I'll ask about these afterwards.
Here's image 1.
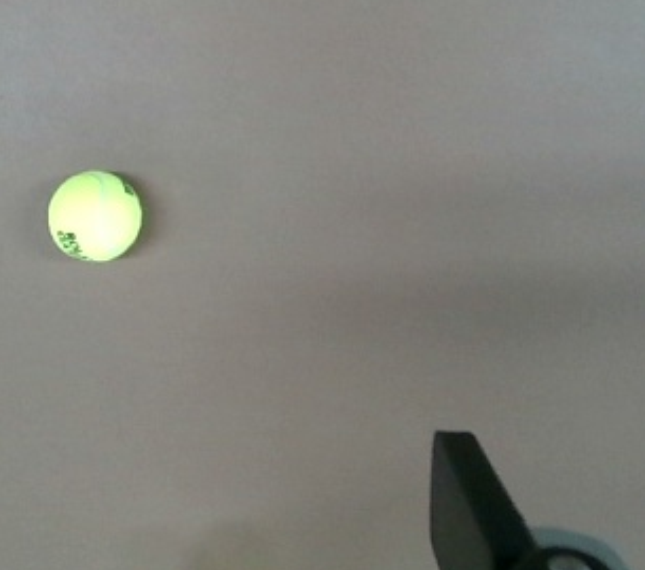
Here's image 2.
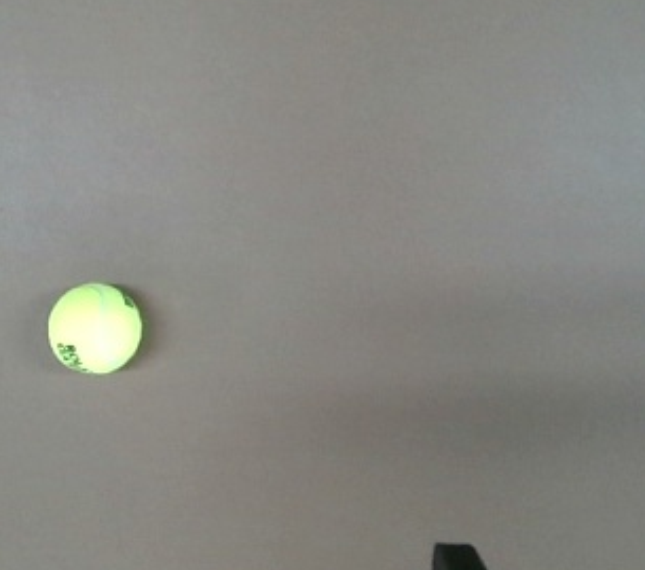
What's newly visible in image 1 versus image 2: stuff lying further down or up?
down

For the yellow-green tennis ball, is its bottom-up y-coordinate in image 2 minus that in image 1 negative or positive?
negative

